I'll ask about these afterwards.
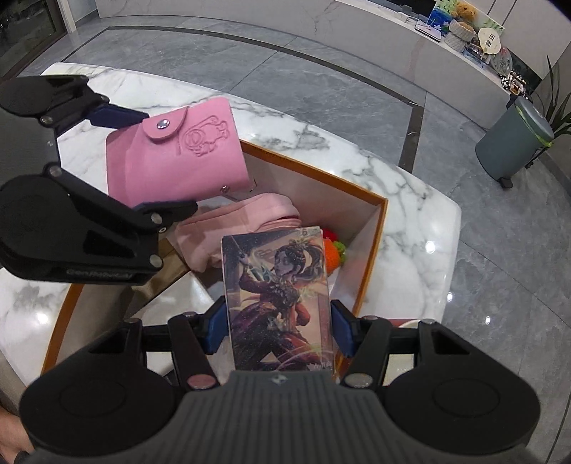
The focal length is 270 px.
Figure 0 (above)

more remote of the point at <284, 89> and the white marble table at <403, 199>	point at <284, 89>
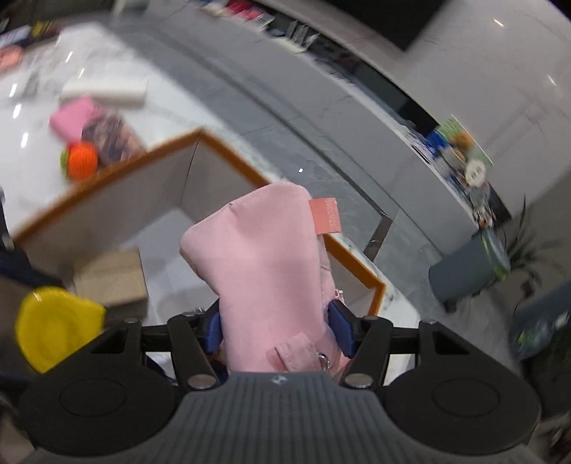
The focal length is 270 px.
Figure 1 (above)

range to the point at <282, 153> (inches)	49.2
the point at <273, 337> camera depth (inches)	4.3
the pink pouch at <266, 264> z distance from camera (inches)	4.7
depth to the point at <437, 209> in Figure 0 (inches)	15.0
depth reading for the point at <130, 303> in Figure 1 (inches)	6.9
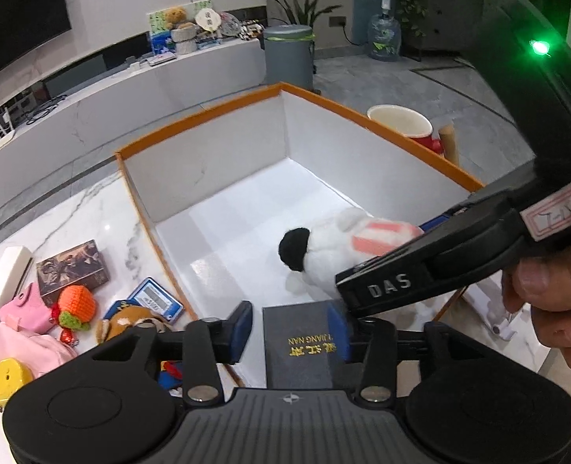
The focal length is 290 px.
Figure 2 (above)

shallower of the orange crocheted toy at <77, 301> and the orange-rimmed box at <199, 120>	orange crocheted toy
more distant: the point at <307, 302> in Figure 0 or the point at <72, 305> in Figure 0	point at <72, 305> in Figure 0
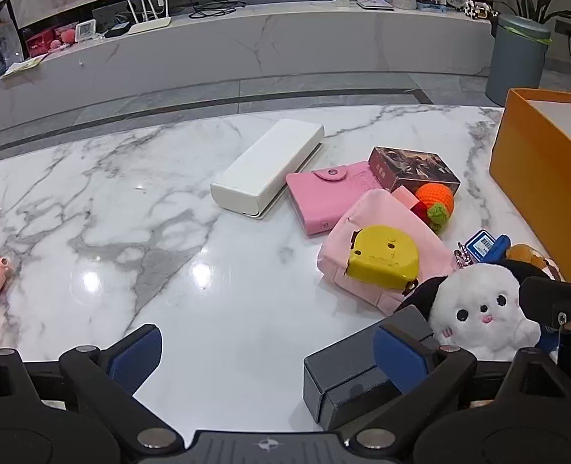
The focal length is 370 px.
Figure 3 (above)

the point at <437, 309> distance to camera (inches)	8.9
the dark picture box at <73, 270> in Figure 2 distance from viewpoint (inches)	10.0
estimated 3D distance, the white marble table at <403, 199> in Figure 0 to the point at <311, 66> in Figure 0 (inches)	44.9
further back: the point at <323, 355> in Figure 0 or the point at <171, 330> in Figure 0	point at <323, 355> in Figure 0
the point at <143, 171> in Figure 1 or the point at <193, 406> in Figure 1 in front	point at <193, 406> in Figure 1
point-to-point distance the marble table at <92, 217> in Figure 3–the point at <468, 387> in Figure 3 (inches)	16.1
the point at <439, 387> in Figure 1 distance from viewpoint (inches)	2.0
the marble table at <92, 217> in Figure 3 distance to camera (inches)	15.3
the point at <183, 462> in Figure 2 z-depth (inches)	1.5
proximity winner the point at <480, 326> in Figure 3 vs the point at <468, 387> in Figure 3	point at <468, 387> in Figure 3
